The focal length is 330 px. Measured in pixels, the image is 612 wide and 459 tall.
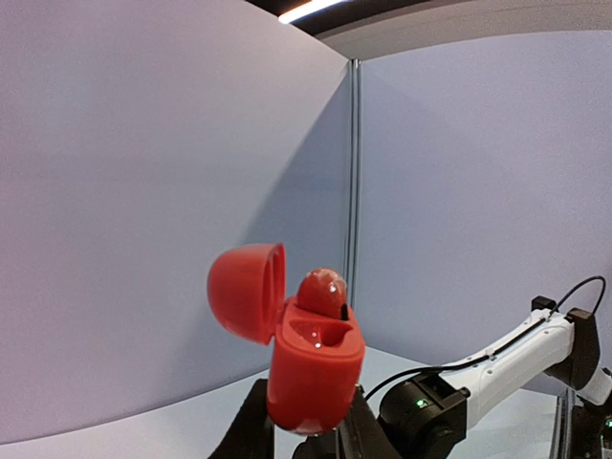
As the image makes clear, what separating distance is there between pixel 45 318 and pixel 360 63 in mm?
1112

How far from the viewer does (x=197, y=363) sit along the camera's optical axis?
2.158 feet

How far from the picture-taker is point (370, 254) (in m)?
1.01

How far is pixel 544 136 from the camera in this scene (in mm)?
631

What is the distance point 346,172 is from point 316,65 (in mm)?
345

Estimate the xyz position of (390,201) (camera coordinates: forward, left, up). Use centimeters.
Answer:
(95.7, -26.2, 6.9)

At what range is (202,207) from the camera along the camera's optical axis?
2.124 feet

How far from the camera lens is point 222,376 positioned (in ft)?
2.33

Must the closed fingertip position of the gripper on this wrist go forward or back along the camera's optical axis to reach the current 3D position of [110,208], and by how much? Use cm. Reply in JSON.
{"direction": "forward", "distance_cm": 41.0}

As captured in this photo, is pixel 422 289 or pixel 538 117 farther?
pixel 422 289

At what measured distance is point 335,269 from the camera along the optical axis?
3.307 ft

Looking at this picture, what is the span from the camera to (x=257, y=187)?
75.4 cm

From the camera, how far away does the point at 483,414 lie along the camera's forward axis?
253 millimetres

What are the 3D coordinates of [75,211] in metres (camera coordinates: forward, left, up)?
(0.455, 0.384, 0.021)

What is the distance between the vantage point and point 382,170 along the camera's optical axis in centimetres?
97.1

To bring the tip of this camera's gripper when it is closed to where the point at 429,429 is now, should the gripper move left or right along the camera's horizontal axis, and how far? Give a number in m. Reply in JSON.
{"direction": "right", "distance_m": 0.110}

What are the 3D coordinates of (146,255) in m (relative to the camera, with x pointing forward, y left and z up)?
(0.562, 0.295, -0.059)

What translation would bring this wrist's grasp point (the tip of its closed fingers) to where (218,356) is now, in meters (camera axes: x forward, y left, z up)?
(0.607, 0.199, -0.255)

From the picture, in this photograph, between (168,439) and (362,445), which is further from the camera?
(168,439)

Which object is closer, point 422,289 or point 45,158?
point 45,158

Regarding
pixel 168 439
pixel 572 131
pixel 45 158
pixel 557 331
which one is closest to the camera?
pixel 557 331

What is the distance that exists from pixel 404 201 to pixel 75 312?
2.844 ft

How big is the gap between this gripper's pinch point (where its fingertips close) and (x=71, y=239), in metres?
0.53

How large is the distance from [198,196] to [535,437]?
85.9 centimetres

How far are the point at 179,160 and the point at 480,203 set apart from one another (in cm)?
72.9

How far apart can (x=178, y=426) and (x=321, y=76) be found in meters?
0.96

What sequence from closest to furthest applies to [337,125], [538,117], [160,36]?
[160,36] < [538,117] < [337,125]
